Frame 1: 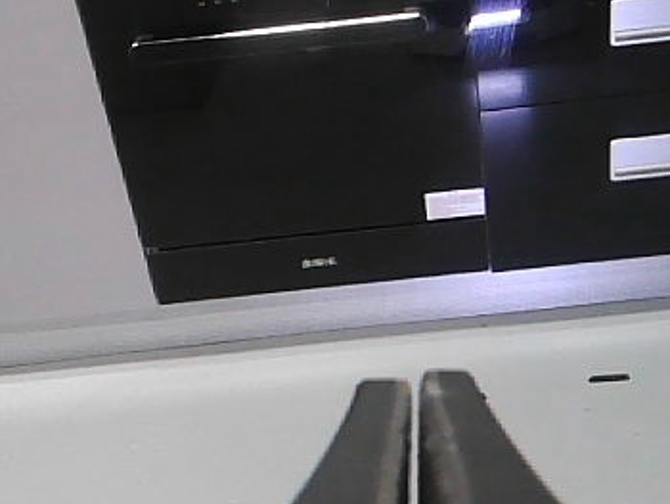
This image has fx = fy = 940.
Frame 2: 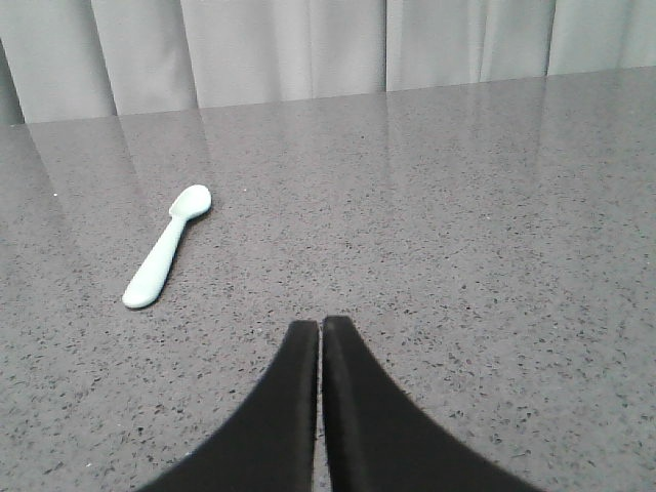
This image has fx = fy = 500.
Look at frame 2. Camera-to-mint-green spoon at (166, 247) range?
0.36 metres or so.
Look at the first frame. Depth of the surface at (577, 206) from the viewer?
I'd say 1.57 metres.
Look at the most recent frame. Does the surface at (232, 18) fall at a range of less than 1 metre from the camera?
Yep.
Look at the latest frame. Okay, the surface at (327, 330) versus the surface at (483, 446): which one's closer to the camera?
The surface at (327, 330), by the look of it.
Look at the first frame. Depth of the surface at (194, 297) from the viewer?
I'd say 1.68 metres.
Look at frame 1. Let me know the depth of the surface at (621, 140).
It's about 1.50 metres away.
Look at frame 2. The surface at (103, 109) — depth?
0.75 metres, roughly.
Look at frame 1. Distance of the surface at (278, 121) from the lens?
Roughly 1.50 metres from the viewpoint.
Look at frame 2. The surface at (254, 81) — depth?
About 0.74 metres from the camera.
